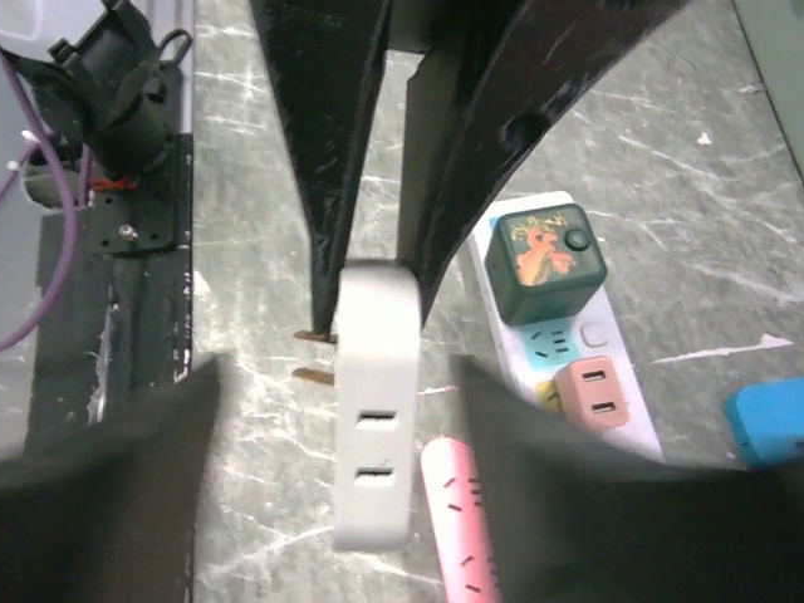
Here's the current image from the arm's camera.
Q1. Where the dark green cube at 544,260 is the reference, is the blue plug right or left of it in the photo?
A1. right

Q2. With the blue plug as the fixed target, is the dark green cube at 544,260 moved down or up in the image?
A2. down

